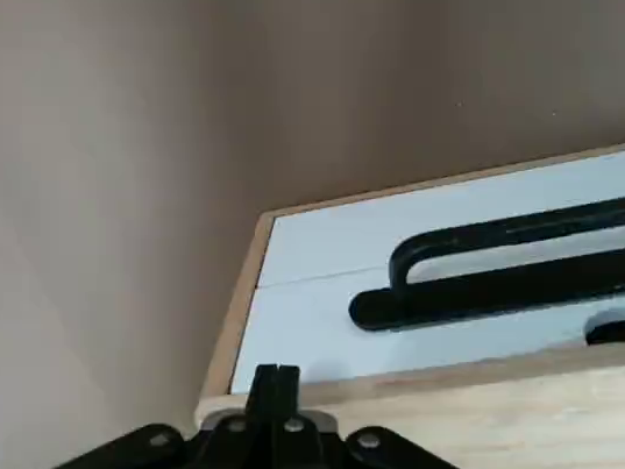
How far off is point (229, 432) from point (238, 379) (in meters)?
0.086

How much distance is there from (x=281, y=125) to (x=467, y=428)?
23.8cm

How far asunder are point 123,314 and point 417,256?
12.38 inches

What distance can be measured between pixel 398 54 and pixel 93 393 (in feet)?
1.410

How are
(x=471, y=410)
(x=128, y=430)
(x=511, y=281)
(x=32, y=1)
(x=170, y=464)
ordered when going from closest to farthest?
(x=170, y=464)
(x=471, y=410)
(x=511, y=281)
(x=32, y=1)
(x=128, y=430)

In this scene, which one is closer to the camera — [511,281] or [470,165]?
[511,281]

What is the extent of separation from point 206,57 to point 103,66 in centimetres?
7.6

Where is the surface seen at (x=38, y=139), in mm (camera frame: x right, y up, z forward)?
(-211, 74, 343)

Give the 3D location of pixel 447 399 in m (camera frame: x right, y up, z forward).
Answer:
(0.050, -0.061, 0.167)

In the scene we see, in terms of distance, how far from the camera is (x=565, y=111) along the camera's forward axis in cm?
32.2

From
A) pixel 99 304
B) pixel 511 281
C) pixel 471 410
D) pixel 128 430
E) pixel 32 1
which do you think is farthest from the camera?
pixel 128 430

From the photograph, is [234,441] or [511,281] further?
[511,281]

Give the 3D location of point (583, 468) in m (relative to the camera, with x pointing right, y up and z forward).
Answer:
(0.108, -0.094, 0.179)

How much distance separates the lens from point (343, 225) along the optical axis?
30.1 cm

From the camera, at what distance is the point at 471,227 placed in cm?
18.8

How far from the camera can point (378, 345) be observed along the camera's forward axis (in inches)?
7.51

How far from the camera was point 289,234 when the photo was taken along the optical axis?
1.021ft

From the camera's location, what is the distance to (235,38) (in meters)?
0.309

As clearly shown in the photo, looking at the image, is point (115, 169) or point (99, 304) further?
point (99, 304)

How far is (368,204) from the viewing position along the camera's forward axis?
324mm

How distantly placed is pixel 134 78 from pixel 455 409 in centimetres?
29.7

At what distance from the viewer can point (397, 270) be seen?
0.198 m

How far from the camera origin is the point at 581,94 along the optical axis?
0.317 m
